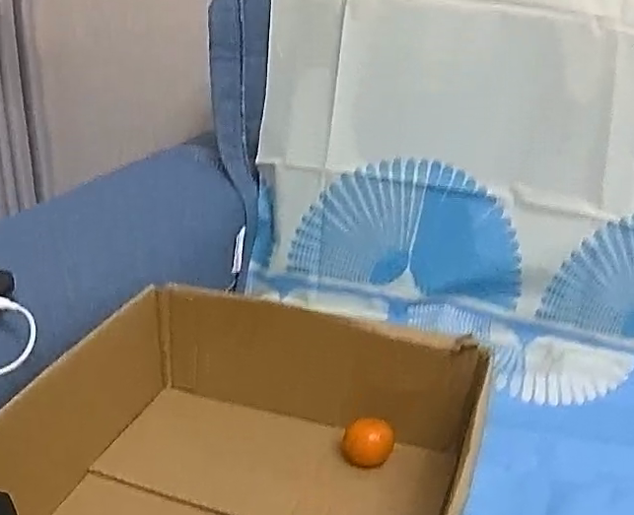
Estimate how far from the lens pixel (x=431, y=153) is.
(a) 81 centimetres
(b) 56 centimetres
(a)

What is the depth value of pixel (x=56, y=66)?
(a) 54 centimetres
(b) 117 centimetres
(b)

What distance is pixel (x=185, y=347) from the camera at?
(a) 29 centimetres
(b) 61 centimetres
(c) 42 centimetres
(b)

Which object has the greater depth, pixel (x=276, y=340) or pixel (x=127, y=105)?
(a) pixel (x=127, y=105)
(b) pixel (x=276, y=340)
(a)

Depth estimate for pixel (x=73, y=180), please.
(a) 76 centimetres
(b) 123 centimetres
(b)

